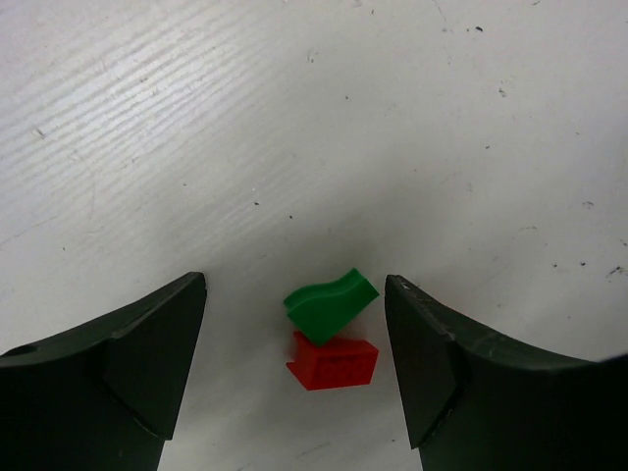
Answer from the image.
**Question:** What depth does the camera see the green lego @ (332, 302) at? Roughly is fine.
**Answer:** 6 inches

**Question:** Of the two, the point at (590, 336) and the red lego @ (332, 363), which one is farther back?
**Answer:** the point at (590, 336)

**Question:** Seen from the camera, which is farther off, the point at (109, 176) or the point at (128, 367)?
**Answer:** the point at (109, 176)

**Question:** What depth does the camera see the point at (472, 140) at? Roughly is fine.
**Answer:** 6 inches

